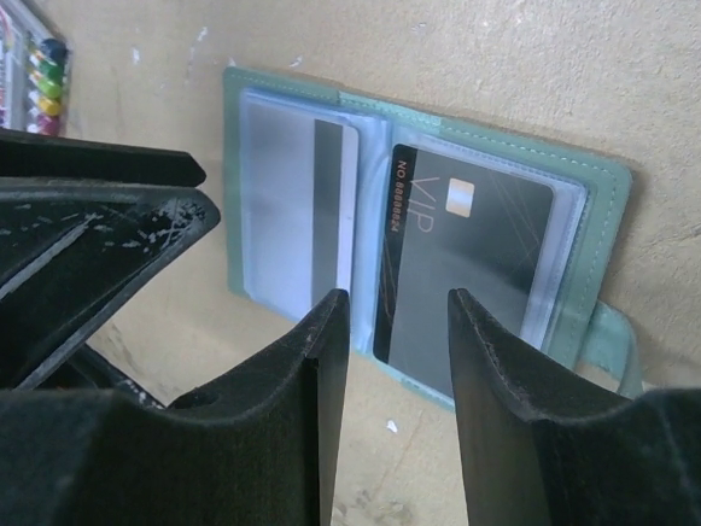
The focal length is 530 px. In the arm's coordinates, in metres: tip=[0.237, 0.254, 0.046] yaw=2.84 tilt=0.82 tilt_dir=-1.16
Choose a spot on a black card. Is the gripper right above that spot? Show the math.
Black card: at (466, 211)
Going straight down, the gripper lands at: (446, 271)
Offset right in the image ≈ 0.006 m
Offset up in the image ≈ 0.021 m
Image right, in the arm's axes = (cos(yaw), sin(yaw)) = (cos(2.84), sin(2.84)) = (-0.955, 0.297)
Image up, in the arm's axes = (-sin(yaw), cos(yaw)) = (-0.297, -0.955)
Move = offset right × image right + offset up × image up = 0.006 × (-0.955, 0.297) + 0.021 × (-0.297, -0.955) = (-0.012, -0.018) m
Target = tip + move = (0.237, 0.254) + (-0.012, -0.018) = (0.225, 0.236) m
Length of the move = √((-0.012)² + (-0.018)²) = 0.022 m
Lined up (within 0.02 m)? 0.022 ≥ 0.02, so no
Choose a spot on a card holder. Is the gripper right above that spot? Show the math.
Card holder: at (395, 203)
Going straight down, the gripper lands at: (446, 271)
Offset right in the image ≈ -0.020 m
Offset up in the image ≈ 0.020 m
Image right, in the arm's axes = (cos(yaw), sin(yaw)) = (cos(2.84), sin(2.84)) = (-0.955, 0.297)
Image up, in the arm's axes = (-sin(yaw), cos(yaw)) = (-0.297, -0.955)
Move = offset right × image right + offset up × image up = -0.020 × (-0.955, 0.297) + 0.020 × (-0.297, -0.955) = (0.013, -0.025) m
Target = tip + move = (0.237, 0.254) + (0.013, -0.025) = (0.250, 0.229) m
Length of the move = √(0.013² + (-0.025)²) = 0.028 m
Lined up (within 0.02 m)? 0.028 ≥ 0.02, so no
